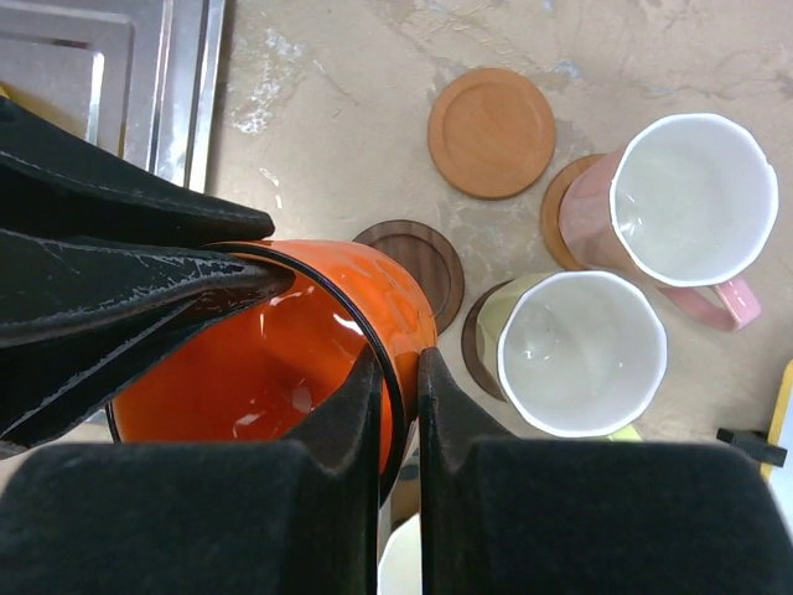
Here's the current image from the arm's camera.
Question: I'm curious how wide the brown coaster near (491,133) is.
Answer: 89 millimetres.

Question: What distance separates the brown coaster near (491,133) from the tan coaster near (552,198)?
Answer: 63 millimetres.

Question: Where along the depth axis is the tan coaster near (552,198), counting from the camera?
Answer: 342 millimetres.

